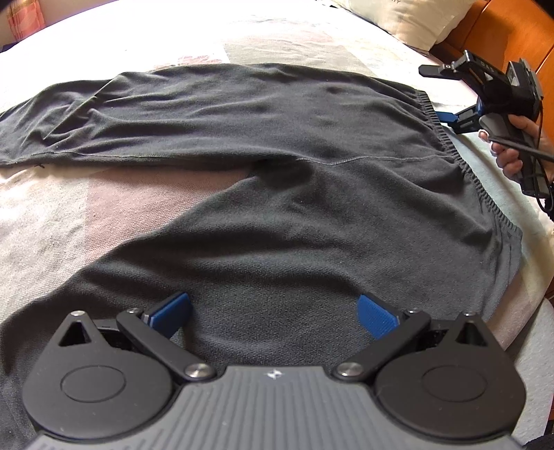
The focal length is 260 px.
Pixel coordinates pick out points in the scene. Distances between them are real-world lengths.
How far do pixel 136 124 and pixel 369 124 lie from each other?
0.244 metres

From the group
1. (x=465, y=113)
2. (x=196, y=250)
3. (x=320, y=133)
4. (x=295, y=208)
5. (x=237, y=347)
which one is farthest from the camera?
(x=465, y=113)

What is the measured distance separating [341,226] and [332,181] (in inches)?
1.43

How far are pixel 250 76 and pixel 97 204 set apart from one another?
226 mm

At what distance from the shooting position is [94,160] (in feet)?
0.594

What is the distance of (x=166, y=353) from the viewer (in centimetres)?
6.8

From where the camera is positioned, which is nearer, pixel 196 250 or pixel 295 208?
pixel 196 250

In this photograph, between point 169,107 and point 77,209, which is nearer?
point 77,209

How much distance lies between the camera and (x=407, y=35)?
0.521 m

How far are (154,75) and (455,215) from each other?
15.12 inches

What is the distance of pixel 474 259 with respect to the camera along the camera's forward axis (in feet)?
0.641

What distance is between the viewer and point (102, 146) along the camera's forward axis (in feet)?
0.630

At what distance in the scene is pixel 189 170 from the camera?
19.6 cm

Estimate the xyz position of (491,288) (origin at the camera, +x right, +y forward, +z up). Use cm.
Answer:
(21.3, 18.1, -5.3)

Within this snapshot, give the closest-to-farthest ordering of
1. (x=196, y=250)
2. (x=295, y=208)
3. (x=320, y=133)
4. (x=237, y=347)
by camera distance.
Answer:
(x=237, y=347), (x=196, y=250), (x=295, y=208), (x=320, y=133)

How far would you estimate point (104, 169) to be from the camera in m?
0.186

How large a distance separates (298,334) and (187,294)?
0.070 meters

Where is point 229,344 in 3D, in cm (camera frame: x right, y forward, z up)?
(-2.5, 13.6, -6.3)

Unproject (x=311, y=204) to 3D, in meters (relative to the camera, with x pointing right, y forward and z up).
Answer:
(0.028, 0.191, 0.023)

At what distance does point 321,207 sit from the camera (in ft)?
0.627

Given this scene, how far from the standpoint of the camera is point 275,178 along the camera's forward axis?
196mm

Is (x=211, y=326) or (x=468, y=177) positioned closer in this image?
(x=211, y=326)

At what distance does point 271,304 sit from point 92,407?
4.73 inches
